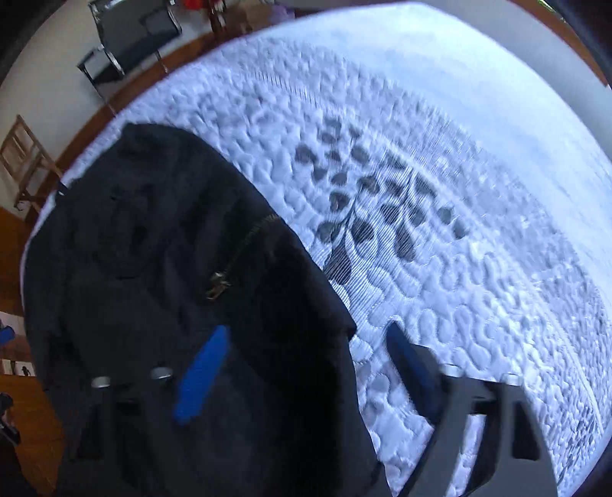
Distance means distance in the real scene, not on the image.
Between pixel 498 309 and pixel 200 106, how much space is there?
1.454 feet

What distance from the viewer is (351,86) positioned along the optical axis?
0.838 feet

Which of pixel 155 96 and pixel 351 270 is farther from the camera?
pixel 155 96

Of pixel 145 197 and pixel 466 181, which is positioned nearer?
pixel 145 197

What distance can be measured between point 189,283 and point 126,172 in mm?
157

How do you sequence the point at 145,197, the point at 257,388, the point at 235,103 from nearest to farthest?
the point at 257,388
the point at 145,197
the point at 235,103

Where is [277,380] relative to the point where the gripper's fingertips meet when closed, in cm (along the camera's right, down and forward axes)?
(-2.1, 4.9, 2.2)

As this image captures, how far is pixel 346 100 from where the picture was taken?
9.66 inches

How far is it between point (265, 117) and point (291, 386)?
276mm

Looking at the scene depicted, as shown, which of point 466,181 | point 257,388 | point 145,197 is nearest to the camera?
point 257,388

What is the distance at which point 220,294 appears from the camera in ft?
0.51

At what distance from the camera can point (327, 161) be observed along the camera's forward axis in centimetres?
21.4

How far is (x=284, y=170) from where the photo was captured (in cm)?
21.3

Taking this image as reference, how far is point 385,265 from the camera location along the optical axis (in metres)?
0.18

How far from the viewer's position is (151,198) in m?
0.17

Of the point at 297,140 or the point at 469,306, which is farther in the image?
the point at 297,140

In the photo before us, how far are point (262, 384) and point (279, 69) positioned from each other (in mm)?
409

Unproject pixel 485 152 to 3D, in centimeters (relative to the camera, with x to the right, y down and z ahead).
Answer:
(24.6, -14.7, 22.4)

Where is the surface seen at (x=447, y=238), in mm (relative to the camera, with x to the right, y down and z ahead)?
(133, -20, 191)

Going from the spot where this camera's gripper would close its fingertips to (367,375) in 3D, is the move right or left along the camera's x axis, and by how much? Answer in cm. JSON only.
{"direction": "right", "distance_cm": 4.6}

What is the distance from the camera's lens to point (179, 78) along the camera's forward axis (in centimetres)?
30.5

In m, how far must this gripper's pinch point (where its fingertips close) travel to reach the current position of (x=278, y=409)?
0.07

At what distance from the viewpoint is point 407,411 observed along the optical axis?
14.9 cm

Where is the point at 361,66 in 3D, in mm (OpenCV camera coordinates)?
(92, -317, 277)

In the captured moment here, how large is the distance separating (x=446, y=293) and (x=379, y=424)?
12.4cm

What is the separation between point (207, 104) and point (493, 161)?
1.327 ft

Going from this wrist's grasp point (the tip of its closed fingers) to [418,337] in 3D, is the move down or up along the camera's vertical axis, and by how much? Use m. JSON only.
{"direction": "down", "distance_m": 0.026}
